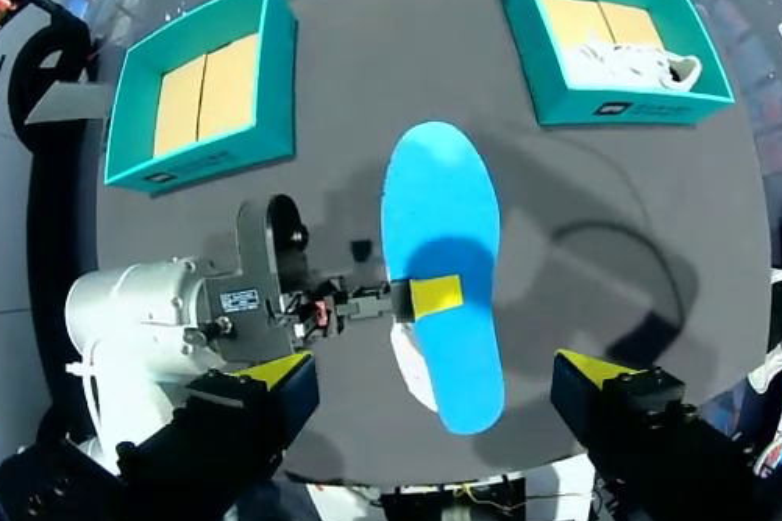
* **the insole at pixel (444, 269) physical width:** 3 inches
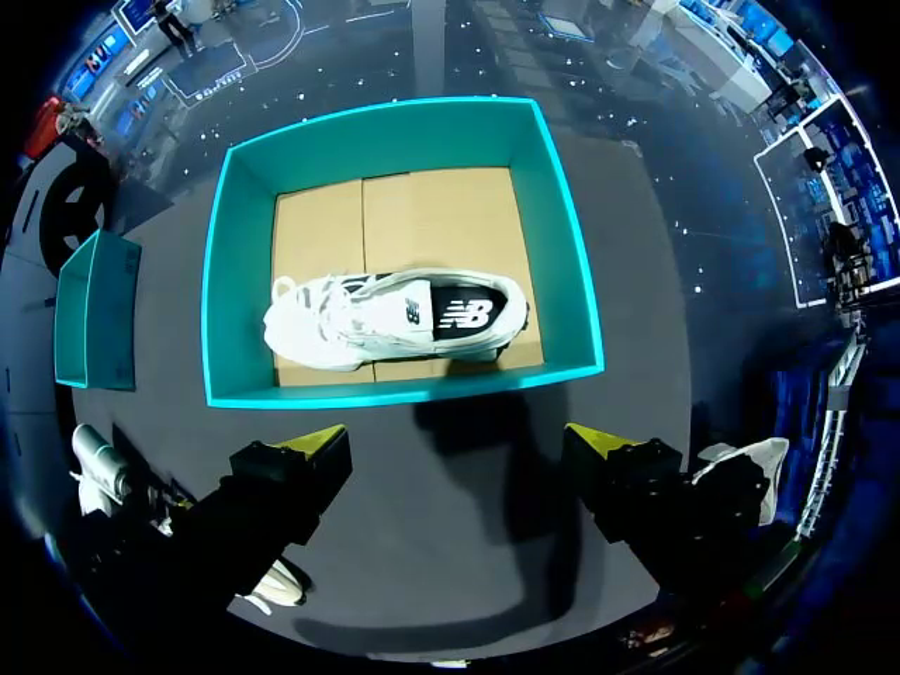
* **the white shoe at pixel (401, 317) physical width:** 3 inches
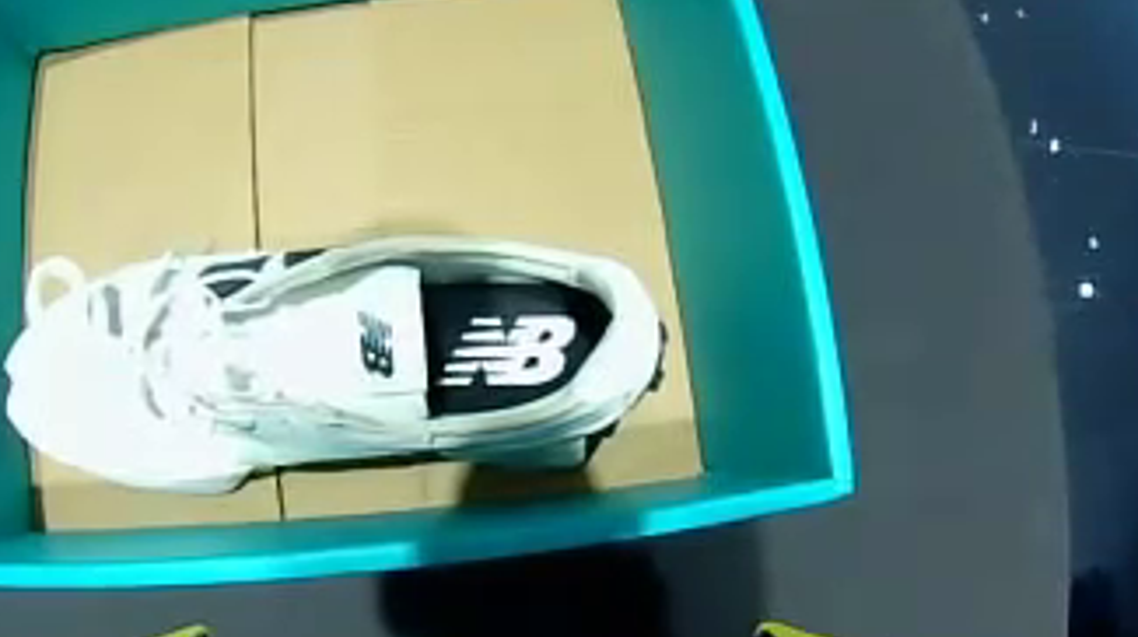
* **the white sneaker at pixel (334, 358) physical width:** 3 inches
